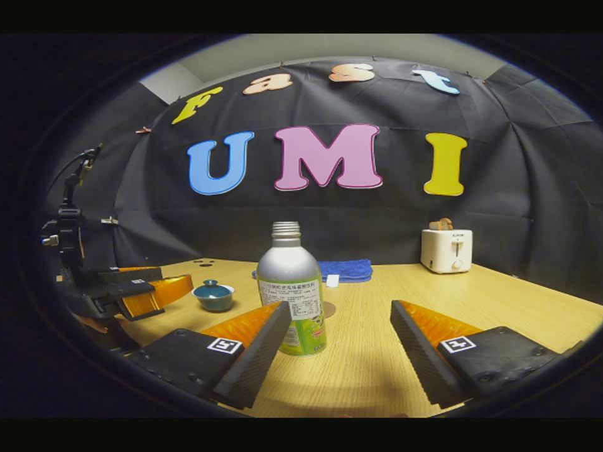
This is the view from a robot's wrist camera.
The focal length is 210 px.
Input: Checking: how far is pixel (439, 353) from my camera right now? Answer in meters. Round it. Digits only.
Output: 0.06
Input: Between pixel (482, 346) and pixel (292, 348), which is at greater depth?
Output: pixel (292, 348)
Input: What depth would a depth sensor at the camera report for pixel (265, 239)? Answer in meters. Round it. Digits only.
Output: 0.76
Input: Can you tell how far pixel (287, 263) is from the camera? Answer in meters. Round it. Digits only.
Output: 0.17
